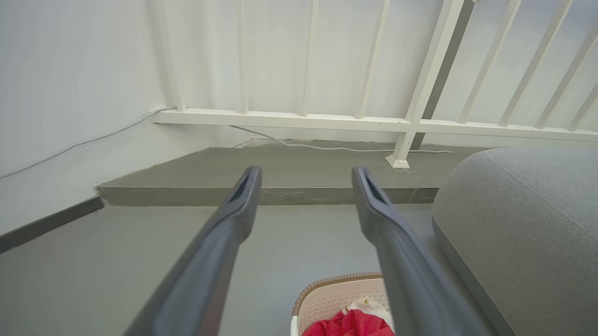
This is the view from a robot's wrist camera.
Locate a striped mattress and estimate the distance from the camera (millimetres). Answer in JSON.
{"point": null, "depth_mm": null}

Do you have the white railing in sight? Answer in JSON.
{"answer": true}

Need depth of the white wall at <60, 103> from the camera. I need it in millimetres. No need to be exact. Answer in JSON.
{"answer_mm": 506}

